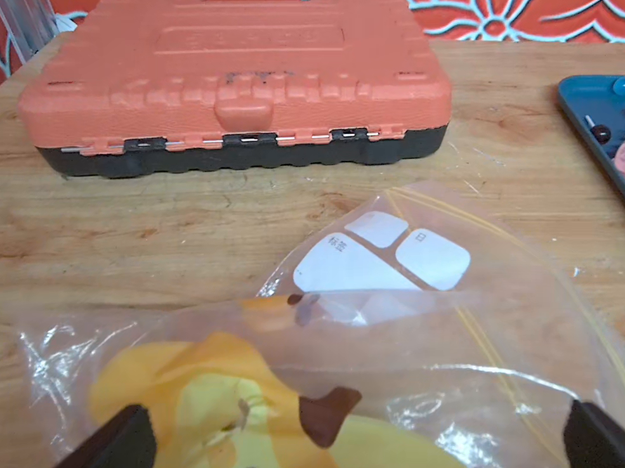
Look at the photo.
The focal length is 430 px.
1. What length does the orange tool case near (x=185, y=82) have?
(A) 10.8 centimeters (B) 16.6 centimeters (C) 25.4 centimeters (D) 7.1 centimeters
C
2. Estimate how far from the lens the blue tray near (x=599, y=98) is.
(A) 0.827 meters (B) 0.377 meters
B
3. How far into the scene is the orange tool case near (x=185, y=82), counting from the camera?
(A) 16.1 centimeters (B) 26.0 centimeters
B
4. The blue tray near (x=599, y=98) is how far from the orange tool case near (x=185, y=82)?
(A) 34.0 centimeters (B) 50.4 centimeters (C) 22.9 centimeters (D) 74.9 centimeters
A
